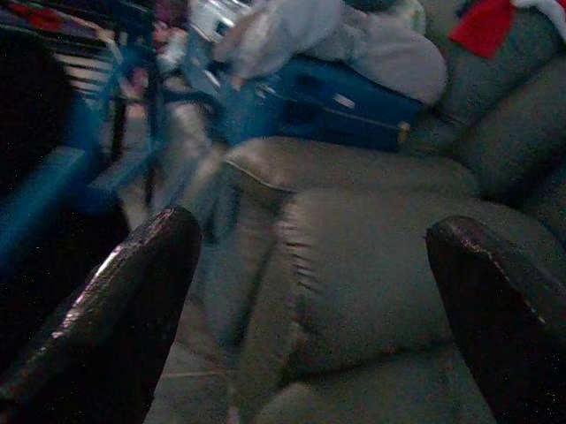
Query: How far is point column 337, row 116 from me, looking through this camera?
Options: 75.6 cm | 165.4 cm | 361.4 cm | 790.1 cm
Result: 75.6 cm
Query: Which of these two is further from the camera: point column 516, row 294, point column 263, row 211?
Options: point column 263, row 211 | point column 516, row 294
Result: point column 263, row 211
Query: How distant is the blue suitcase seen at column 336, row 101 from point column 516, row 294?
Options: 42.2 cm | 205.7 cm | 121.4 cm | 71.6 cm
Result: 71.6 cm
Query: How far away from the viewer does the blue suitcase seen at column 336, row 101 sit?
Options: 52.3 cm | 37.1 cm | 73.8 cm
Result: 73.8 cm
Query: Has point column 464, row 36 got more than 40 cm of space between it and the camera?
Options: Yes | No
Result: Yes
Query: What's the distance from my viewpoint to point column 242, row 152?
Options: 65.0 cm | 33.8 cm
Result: 65.0 cm
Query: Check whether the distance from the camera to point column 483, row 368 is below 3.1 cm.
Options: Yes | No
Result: No
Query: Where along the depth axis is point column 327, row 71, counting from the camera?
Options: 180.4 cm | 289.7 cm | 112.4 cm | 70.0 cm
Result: 70.0 cm
